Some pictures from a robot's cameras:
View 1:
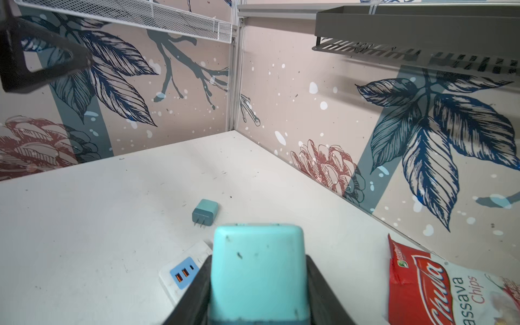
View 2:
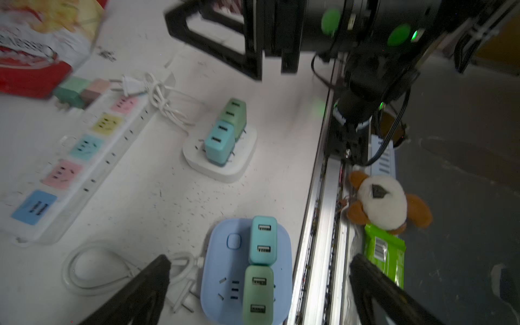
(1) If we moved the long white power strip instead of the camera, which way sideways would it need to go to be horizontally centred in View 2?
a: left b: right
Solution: b
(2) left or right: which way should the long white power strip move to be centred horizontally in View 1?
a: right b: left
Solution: a
